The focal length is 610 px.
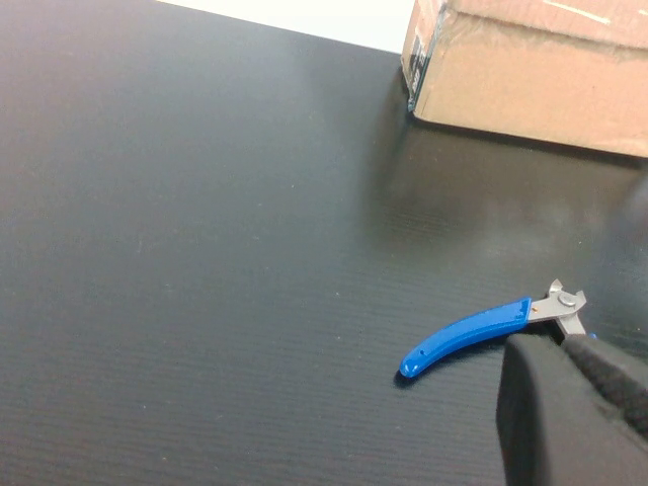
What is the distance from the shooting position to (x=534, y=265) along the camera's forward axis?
13.33 inches

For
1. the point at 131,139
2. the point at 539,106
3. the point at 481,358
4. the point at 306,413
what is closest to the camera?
the point at 306,413

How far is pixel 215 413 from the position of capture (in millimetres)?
233

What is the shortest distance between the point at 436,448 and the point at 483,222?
0.16 m

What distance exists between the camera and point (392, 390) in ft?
0.84

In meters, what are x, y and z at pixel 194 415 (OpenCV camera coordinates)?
(-0.047, 0.060, 0.231)

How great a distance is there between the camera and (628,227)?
1.266ft

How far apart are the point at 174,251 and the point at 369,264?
9.7 cm

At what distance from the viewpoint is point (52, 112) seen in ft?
1.19

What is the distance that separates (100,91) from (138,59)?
0.05m

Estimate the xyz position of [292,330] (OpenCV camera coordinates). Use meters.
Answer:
(-0.013, 0.033, 0.270)

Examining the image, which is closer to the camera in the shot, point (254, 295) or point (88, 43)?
point (254, 295)

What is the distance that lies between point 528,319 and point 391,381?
74 mm

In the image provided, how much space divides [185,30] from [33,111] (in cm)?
16.4

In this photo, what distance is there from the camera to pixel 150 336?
0.25 metres

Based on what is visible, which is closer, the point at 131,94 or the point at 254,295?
the point at 254,295

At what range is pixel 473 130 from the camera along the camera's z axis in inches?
17.54

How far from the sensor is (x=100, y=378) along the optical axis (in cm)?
23.6

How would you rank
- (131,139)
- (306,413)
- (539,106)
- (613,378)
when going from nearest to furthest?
(613,378) → (306,413) → (131,139) → (539,106)

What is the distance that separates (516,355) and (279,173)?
10.73 inches

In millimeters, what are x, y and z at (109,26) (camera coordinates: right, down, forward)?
(-156, -171, 461)

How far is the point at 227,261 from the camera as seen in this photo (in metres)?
0.30
